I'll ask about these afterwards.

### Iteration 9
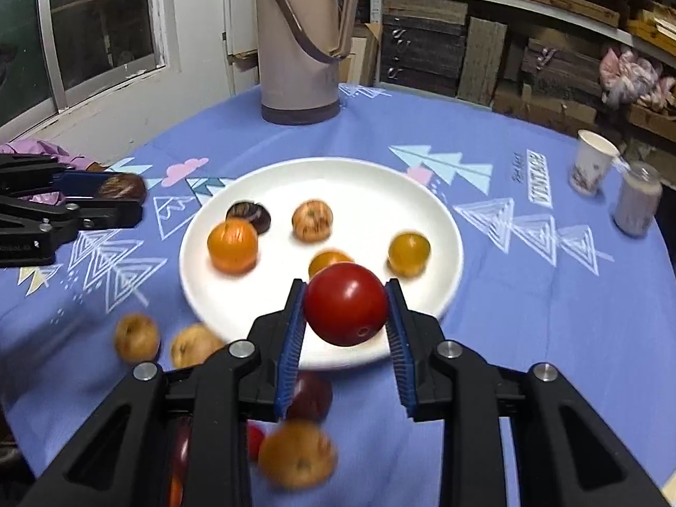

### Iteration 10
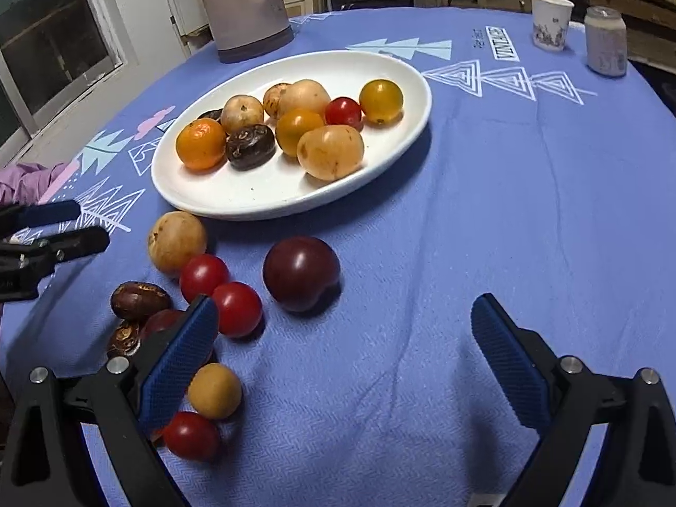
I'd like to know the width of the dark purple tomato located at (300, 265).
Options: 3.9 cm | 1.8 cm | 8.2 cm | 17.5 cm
3.9 cm
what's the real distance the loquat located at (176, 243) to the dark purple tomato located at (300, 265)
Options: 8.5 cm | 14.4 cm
8.5 cm
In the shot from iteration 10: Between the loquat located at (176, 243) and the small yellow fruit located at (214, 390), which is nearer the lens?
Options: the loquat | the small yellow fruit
the small yellow fruit
